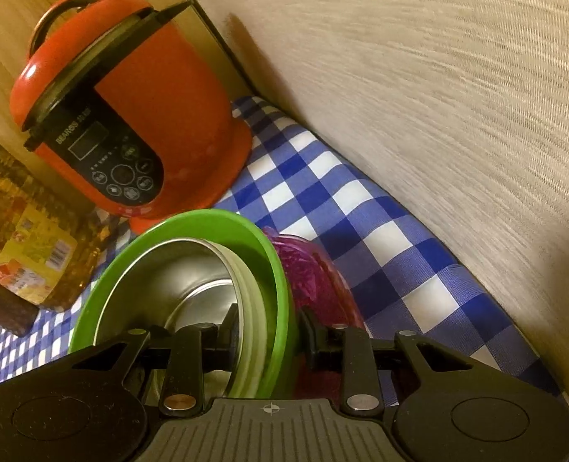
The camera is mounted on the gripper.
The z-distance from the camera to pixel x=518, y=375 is 12.1 centimeters.
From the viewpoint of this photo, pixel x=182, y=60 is 25.9 centimeters away.
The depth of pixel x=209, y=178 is 32.6 centimeters.
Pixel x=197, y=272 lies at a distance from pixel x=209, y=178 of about 17.7 centimeters.
